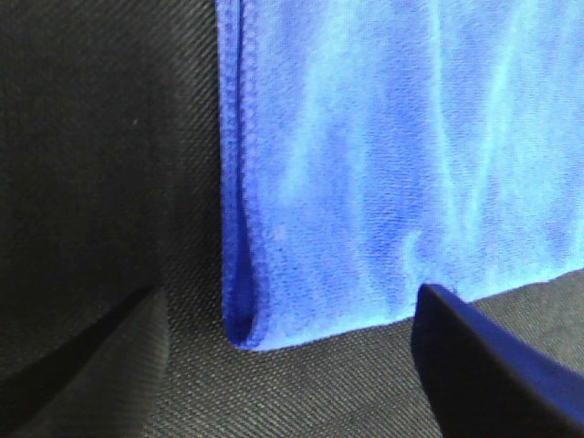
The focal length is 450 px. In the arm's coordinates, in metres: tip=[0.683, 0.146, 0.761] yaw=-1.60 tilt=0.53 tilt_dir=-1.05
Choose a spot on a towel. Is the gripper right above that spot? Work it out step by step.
Towel: at (402, 148)
Where the gripper would land: (256, 294)
Gap right in the image ≈ 0.066 m
Gap up in the image ≈ 0.047 m
Image right, in the arm's axes = (cos(yaw), sin(yaw)) = (cos(-1.60), sin(-1.60)) = (-0.029, -1.000)
Image up, in the arm's axes = (-sin(yaw), cos(yaw)) = (1.000, -0.029)
Move = gap right * image right + gap up * image up = 0.066 * (-0.029, -1.000) + 0.047 * (1.000, -0.029) = (0.045, -0.067) m
Goal = tip + move = (0.683, 0.146) + (0.045, -0.067) = (0.728, 0.079) m
Distance to move = sqrt(0.045^2 + (-0.067)^2) = 0.081 m
Lined up (within 0.02 m)? 0.081 >= 0.02, so no
